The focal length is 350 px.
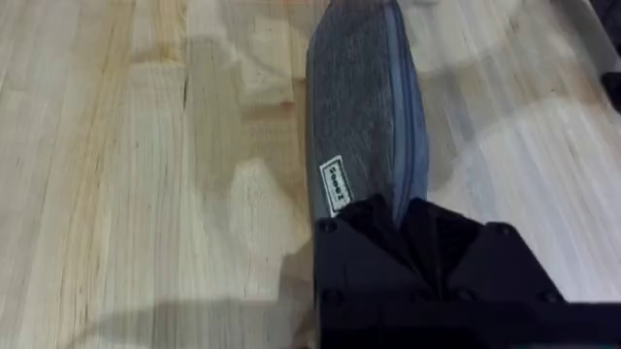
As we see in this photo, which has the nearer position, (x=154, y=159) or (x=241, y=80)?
(x=154, y=159)

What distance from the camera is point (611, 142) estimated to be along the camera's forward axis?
33.1cm

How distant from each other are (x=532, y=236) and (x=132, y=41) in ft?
1.221

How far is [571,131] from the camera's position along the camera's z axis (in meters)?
0.330

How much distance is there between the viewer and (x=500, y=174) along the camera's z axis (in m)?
0.302

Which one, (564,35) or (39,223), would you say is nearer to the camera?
(39,223)

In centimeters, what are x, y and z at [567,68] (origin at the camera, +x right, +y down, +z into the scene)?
(26.7, -11.3, 36.3)

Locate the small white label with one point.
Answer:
[338, 184]

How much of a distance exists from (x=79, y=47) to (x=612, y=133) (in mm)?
490

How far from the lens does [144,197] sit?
0.255 meters

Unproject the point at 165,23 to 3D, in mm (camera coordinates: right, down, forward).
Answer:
(-129, -140, 320)

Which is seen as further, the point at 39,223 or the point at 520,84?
the point at 520,84

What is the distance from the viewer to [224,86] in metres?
0.301

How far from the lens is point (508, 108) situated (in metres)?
0.332

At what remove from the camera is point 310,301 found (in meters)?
0.242

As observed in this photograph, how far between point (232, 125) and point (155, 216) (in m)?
0.092

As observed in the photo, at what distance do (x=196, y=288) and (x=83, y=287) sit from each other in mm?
71

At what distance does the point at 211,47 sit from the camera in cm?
31.6
